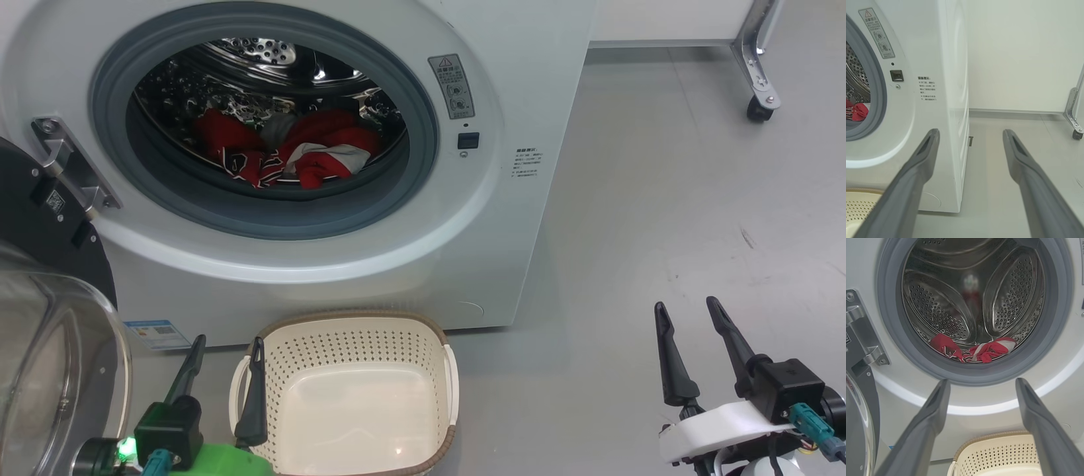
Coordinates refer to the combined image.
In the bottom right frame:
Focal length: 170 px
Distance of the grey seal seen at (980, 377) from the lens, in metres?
about 0.360 metres
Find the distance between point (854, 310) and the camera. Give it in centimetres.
about 26.3 centimetres
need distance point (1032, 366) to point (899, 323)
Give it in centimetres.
about 27.0 centimetres
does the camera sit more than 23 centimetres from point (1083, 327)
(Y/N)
Y
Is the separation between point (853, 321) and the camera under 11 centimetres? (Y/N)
N
